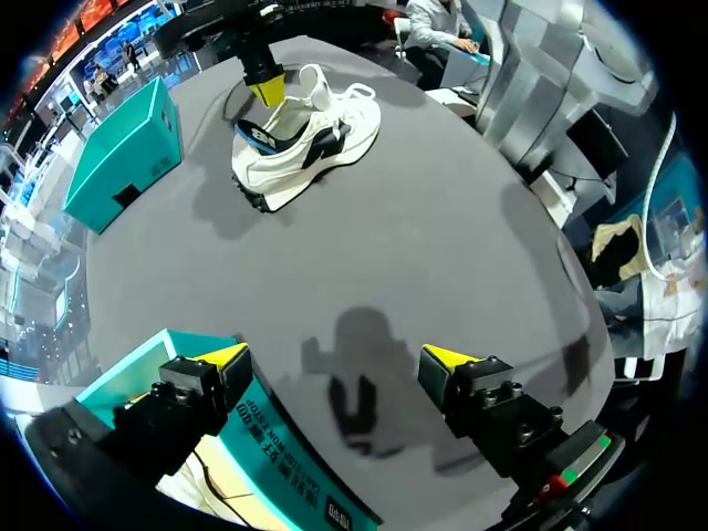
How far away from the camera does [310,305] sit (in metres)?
0.295

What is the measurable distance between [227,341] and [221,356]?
0.198 m

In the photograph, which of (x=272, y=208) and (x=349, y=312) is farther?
(x=272, y=208)

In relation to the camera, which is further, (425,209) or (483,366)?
(425,209)

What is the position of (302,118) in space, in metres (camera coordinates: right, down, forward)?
(-0.069, -0.229, 0.311)

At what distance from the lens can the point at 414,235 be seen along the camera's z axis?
329 millimetres

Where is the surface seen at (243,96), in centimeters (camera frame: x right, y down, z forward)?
(-27.2, -44.4, 45.6)

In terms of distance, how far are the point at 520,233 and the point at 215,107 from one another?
76.6 centimetres

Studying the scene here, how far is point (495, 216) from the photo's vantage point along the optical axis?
1.129ft

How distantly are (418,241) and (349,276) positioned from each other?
0.113 metres

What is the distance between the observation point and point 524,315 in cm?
28.9

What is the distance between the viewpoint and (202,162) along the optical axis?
1.240 ft

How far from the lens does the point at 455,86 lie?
0.877 metres

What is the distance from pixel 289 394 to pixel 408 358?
15.8 cm

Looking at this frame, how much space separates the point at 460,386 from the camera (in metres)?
0.066

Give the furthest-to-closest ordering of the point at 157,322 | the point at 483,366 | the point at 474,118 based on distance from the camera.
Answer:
the point at 474,118
the point at 157,322
the point at 483,366

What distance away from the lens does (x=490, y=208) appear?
1.145ft

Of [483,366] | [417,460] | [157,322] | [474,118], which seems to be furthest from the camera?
[474,118]

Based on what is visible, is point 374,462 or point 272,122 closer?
point 374,462

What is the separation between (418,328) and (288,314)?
0.170m

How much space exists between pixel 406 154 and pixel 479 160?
6.37 inches

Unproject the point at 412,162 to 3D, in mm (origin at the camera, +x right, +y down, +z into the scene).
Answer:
(115, -182, 375)

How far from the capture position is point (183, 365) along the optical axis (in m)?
0.060
